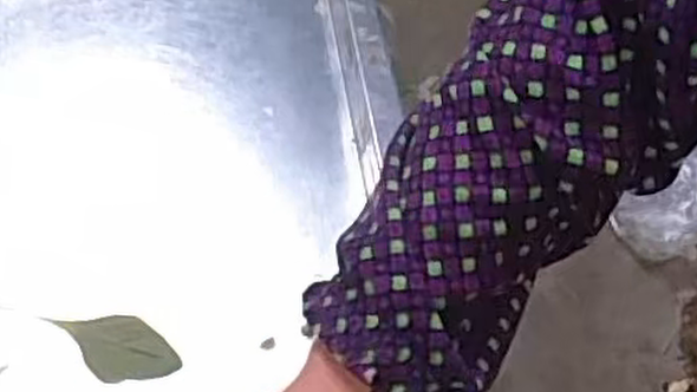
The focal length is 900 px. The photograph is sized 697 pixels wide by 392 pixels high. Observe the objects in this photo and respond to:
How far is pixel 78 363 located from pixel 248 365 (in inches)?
3.43

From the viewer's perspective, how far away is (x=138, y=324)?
0.487m

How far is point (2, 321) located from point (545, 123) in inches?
12.00

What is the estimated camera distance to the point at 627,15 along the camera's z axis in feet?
1.140

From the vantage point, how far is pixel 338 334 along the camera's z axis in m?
0.369

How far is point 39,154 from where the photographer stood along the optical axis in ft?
1.806

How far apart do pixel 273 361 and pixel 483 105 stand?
0.634ft

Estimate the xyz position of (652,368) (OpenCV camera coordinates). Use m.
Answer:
(0.461, 0.260, 1.393)

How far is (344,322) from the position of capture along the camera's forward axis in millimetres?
370

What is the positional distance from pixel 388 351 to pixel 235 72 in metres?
0.303

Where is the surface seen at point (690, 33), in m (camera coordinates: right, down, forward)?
(0.119, -0.057, 0.311)

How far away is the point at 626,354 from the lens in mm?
1397

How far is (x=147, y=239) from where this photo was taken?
0.524 metres

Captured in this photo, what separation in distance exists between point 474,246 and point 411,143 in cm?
5.6

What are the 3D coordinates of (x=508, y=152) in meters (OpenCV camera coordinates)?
(0.064, -0.018, 0.361)

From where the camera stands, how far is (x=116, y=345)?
48.0cm

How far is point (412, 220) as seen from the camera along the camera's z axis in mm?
371
